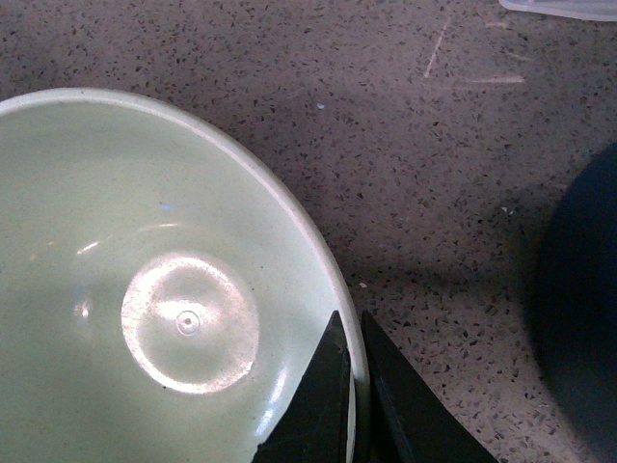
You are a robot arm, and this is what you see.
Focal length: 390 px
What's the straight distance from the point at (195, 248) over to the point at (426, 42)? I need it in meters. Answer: Approximately 0.131 m.
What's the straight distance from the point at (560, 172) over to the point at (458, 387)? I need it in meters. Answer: Approximately 0.093 m.
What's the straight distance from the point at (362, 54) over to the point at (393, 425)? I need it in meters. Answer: Approximately 0.151 m.
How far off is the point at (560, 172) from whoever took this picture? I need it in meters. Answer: Looks like 0.151 m.
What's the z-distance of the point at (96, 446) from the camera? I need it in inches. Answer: About 4.9 in.
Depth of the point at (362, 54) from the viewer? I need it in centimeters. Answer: Approximately 16.7 cm.
